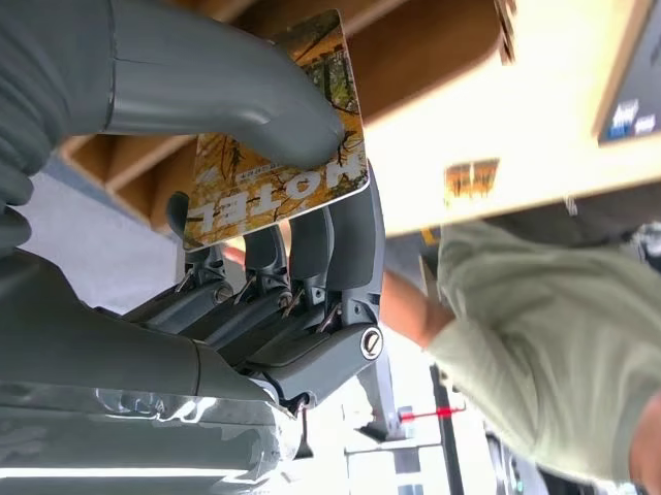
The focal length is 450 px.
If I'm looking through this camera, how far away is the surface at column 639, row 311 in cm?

71.2 centimeters

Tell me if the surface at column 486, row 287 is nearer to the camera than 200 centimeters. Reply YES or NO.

YES

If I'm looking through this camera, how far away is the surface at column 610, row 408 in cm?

67.4 centimeters

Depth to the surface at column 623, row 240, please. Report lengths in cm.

76.5 centimeters

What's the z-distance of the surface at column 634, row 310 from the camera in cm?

71.5 centimeters

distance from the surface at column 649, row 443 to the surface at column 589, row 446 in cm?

8.1 centimeters

